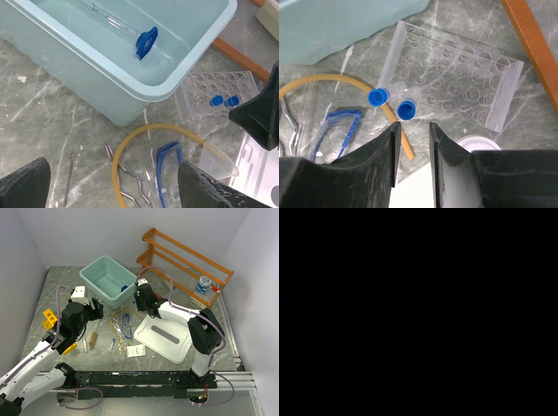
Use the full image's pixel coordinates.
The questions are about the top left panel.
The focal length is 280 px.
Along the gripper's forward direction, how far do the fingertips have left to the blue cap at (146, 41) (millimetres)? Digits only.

299

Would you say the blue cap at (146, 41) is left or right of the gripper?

right

